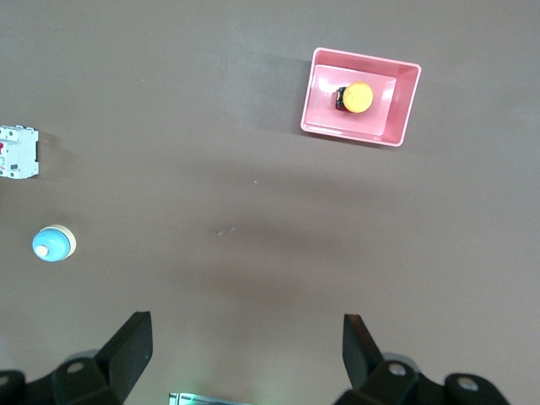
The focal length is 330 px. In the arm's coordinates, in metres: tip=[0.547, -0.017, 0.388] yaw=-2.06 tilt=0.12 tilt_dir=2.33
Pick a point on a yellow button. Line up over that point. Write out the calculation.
Yellow button: at (359, 93)
Going straight down, the gripper lands at: (272, 185)
Error right in the picture ≈ 0.117 m
Error up in the picture ≈ 0.138 m
Picture right, in the arm's axes = (cos(yaw), sin(yaw)) = (cos(-2.06), sin(-2.06)) = (-0.470, -0.883)
Picture up, in the arm's axes = (-sin(yaw), cos(yaw)) = (0.883, -0.470)
Move = error right × picture right + error up × picture up = 0.117 × (-0.470, -0.883) + 0.138 × (0.883, -0.470) = (0.067, -0.168) m
New position = tip + move = (0.547, -0.017) + (0.067, -0.168) = (0.614, -0.185) m
Length of the move = √(0.067² + (-0.168)²) = 0.181 m
Lined up already (within 0.02 m)? 0.181 ≥ 0.02, so no
